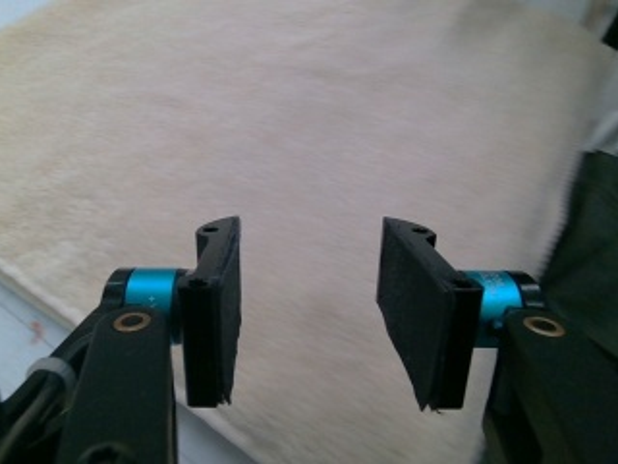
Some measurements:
Query: What's the range from the camera to pixel (609, 217)? Tell me briefly.
Result: Roughly 30.5cm.
Query: Please compute the straight-line distance between pixel (609, 217) and pixel (580, 169). Tell me briefly.
Result: Looks like 4.2cm.
Query: Which one is more in the foreground, pixel (543, 347) or the beige rectangular fleecy cloth located at (267, 116)? Tell me briefly.
Result: Pixel (543, 347), by the look of it.
